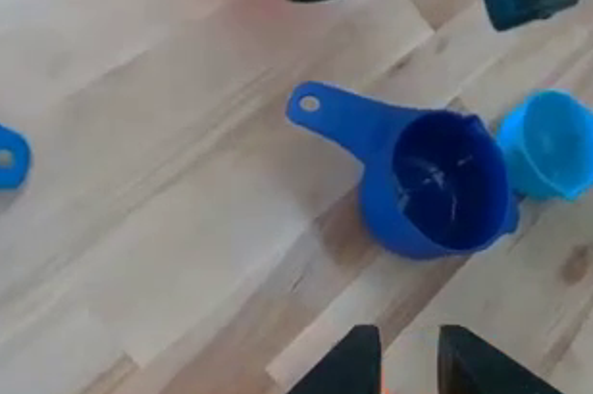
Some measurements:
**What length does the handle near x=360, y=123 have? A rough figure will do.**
around 6 centimetres

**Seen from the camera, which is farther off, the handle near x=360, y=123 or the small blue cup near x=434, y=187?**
the small blue cup

